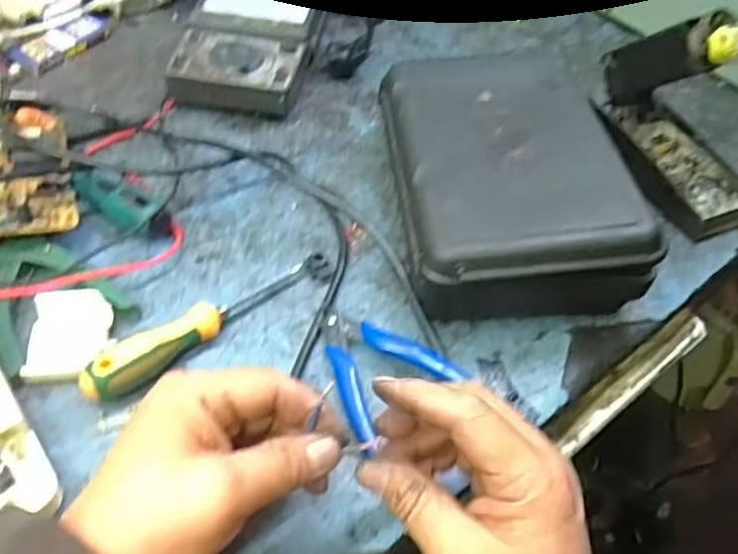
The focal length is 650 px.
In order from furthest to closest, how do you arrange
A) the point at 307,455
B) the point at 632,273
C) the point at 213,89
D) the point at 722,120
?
the point at 722,120, the point at 213,89, the point at 632,273, the point at 307,455

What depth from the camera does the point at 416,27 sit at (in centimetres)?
72.6

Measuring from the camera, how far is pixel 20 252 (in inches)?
17.61

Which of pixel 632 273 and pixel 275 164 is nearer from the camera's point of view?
pixel 632 273

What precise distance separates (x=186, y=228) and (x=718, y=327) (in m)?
1.08

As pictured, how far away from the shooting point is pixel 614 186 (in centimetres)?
43.4

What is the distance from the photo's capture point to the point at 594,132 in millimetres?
482

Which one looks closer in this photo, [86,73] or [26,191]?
[26,191]

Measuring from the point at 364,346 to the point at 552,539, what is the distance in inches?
7.31

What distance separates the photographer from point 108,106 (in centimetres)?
58.8

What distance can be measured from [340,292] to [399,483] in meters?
0.18

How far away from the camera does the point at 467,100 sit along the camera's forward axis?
0.51 m

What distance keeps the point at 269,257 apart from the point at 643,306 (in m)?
0.28

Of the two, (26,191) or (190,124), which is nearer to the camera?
(26,191)

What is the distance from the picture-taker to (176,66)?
0.56m

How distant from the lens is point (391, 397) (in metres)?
0.30

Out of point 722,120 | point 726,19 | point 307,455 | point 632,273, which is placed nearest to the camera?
point 307,455

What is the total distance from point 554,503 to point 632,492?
3.464 feet

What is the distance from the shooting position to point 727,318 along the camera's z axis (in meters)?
1.22

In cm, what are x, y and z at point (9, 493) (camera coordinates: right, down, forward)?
(-19.0, 11.5, 34.7)

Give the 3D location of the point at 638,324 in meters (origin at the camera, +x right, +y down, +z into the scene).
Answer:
(0.193, 0.034, 0.469)

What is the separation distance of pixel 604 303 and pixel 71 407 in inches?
14.09

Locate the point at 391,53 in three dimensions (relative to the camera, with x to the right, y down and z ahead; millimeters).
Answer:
(23, -233, 681)
